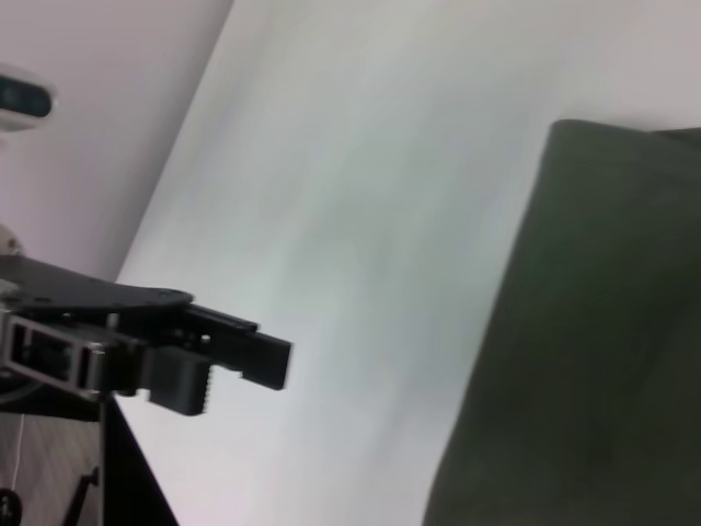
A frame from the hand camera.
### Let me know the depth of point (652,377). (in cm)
About 24.7 centimetres.

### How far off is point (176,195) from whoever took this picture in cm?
About 62.1 centimetres.

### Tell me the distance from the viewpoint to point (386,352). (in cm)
About 36.2 centimetres.

